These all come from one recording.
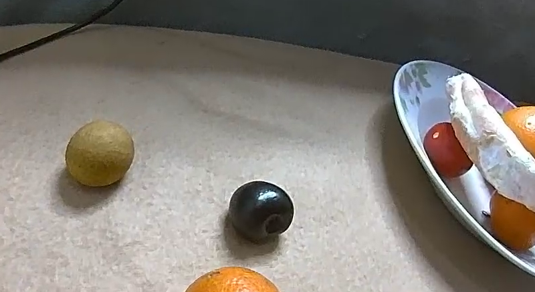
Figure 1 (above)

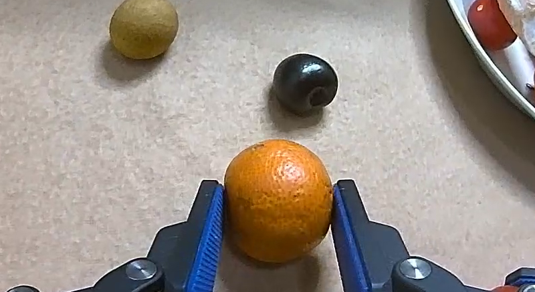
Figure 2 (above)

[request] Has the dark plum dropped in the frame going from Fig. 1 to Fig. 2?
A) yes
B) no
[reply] B)
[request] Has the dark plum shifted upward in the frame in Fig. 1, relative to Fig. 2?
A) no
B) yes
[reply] A)
